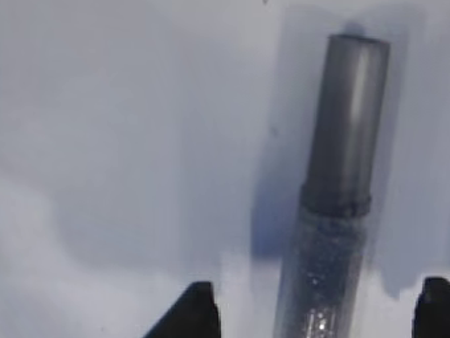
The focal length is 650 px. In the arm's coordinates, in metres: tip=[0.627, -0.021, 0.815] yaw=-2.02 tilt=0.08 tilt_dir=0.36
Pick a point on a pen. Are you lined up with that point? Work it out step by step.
Pen: at (323, 308)
Going straight down, the gripper lands at: (313, 278)
Offset right in the picture ≈ 0.002 m
Offset up in the picture ≈ -0.007 m
Picture right, in the arm's axes = (cos(yaw), sin(yaw)) = (cos(-2.02), sin(-2.02)) = (-0.434, -0.901)
Picture up, in the arm's axes = (-sin(yaw), cos(yaw)) = (0.901, -0.434)
Move = offset right × picture right + offset up × picture up = 0.002 × (-0.434, -0.901) + (-0.007) × (0.901, -0.434) = (-0.007, 0.001) m
Target = tip + move = (0.627, -0.021) + (-0.007, 0.001) = (0.620, -0.020) m
Distance to move = √((-0.007)² + 0.001²) = 0.007 m
Lined up (within 0.02 m)? 0.007 < 0.02, so yes
